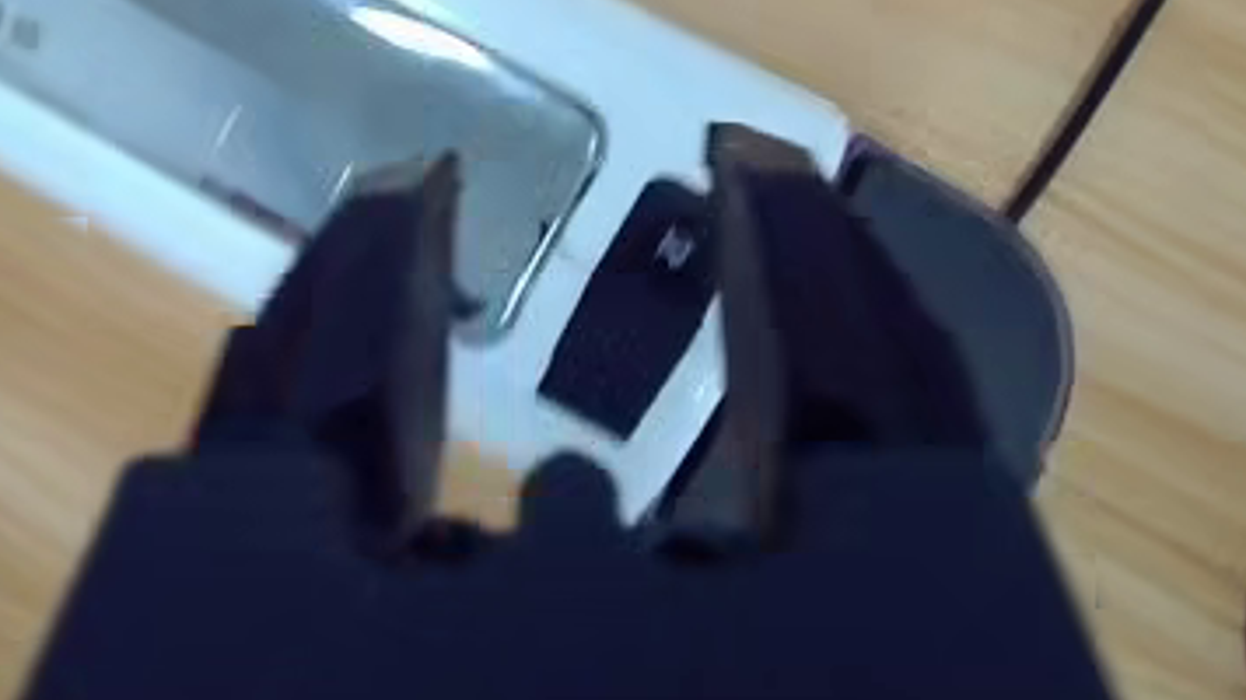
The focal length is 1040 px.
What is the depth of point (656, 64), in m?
0.201
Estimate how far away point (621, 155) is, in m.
0.187
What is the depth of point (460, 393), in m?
0.201
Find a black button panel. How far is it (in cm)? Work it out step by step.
Pixel: (635, 309)
Opposite edges: (589, 278), (694, 334)
Apparent span = √((694 − 589)² + (334 − 278)²) = 119 px
Physical span ≈ 2.1 cm
Distance from the camera = focal length × physical span / apparent span = 1040 × 2.1 / 119 = 18.4 cm
